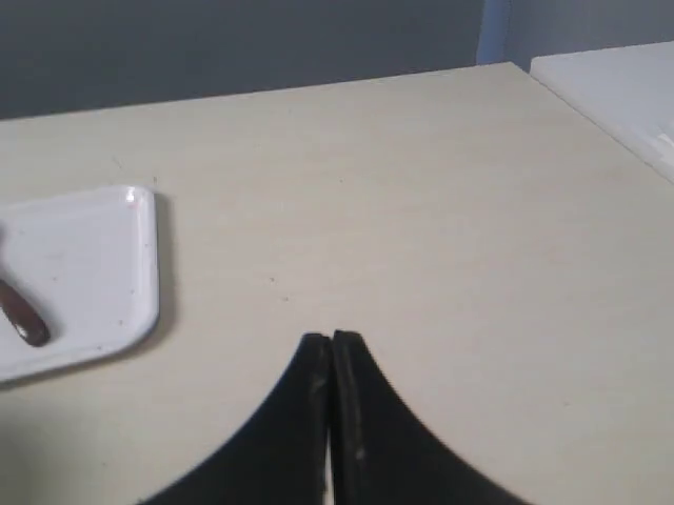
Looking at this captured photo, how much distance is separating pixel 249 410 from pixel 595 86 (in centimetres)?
51.4

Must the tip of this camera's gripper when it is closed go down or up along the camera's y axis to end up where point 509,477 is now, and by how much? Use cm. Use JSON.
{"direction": "down", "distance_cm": 9.0}

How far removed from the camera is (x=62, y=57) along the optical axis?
0.75m

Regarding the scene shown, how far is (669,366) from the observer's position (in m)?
0.30

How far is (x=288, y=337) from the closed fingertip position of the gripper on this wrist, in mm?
217

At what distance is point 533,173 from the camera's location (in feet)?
1.54

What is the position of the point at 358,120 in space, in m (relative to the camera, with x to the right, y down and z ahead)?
(0.025, -0.120, 0.564)

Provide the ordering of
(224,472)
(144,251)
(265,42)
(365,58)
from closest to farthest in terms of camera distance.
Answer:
(224,472) → (144,251) → (265,42) → (365,58)

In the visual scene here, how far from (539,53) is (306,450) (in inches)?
36.31

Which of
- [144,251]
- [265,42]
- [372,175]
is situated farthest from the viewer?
[265,42]

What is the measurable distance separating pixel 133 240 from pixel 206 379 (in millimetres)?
155

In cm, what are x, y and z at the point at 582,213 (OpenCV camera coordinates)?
(19.8, -1.4, 41.9)

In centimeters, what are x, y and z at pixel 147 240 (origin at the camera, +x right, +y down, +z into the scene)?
(-14.4, 0.7, 39.9)

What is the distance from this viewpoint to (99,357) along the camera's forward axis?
31.8 centimetres

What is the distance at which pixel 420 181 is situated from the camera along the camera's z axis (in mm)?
466

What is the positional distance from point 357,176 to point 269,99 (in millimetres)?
201

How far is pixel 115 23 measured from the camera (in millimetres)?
752

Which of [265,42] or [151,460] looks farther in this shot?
[265,42]

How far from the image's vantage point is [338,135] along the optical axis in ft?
1.77

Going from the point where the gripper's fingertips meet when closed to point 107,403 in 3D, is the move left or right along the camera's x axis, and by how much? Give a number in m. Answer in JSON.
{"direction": "left", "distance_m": 0.130}

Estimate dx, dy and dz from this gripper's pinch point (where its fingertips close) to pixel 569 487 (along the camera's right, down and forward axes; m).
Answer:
(0.114, 0.093, 0.134)

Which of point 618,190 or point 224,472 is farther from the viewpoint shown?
point 618,190

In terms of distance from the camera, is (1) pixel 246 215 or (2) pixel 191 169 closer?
(1) pixel 246 215

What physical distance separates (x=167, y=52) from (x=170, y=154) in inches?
13.63

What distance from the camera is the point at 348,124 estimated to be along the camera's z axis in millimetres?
557

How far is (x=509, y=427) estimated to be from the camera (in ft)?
0.92

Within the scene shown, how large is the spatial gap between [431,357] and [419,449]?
0.25m
